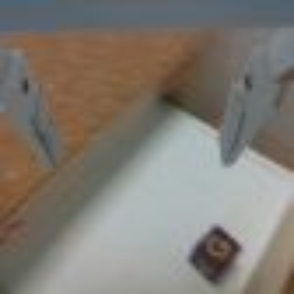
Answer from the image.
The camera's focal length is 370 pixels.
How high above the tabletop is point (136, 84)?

~0.0 cm.

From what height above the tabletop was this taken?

~25.8 cm.

